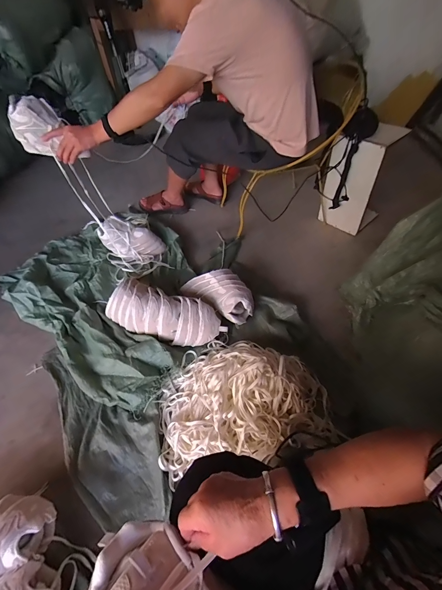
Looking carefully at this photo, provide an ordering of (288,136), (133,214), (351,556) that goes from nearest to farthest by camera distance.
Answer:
(351,556)
(288,136)
(133,214)

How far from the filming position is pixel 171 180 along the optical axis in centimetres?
145.4

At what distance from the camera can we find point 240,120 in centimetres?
114.3

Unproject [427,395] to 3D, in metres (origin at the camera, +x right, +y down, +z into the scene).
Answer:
(0.363, 0.175, 0.502)

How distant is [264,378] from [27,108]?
1066mm

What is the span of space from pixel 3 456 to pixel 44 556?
0.32 meters

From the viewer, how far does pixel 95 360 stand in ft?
3.17

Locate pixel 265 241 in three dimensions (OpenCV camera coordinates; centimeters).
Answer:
(22.9, -27.9, 147.8)

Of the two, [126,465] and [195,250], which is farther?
[195,250]

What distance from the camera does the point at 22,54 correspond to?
1.88 m

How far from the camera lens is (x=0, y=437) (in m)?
0.86

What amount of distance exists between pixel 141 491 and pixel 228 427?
27.5cm

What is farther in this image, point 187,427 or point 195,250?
point 195,250

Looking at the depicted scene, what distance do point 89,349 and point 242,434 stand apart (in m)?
0.61

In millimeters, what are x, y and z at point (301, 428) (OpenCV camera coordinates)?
(228, 375, 806)

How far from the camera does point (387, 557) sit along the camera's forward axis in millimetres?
342

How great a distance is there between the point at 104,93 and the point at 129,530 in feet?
9.36

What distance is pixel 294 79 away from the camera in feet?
3.05

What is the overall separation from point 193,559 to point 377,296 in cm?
62.6

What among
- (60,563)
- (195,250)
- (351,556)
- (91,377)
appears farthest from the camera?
(195,250)

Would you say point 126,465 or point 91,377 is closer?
point 126,465

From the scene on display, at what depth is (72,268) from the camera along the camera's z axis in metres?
1.32

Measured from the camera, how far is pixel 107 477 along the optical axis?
76.8 cm
